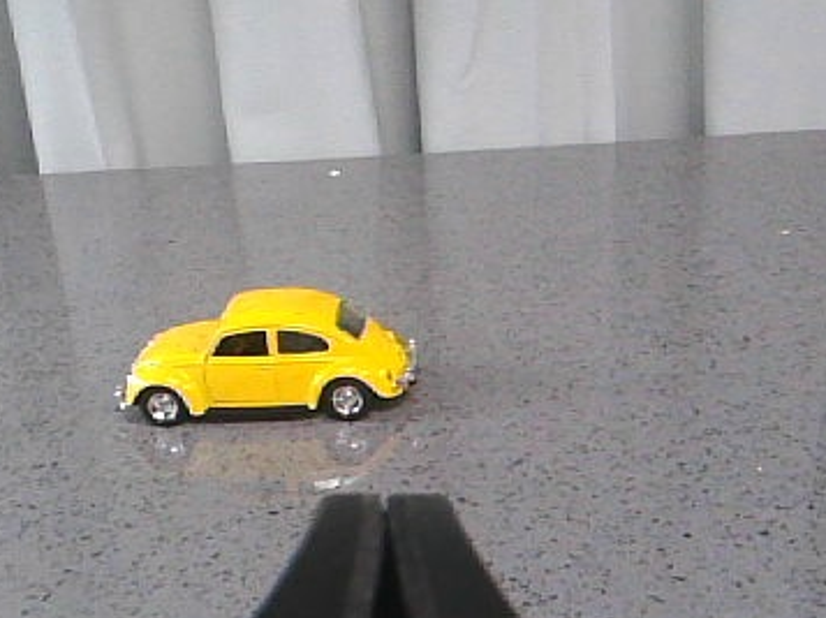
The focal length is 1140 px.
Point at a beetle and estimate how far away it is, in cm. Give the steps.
Pixel: (269, 359)
Edge pixels: (136, 358), (411, 351)
Apparent size = sqrt((411 - 136)^2 + (358 - 351)^2) = 275 px
True size ≈ 10.2 cm
Distance = focal length * true size / apparent size = 1140 * 10.2 / 275 = 42.3 cm
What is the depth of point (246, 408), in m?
0.428
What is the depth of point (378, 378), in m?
0.411
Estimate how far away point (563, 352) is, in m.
0.454
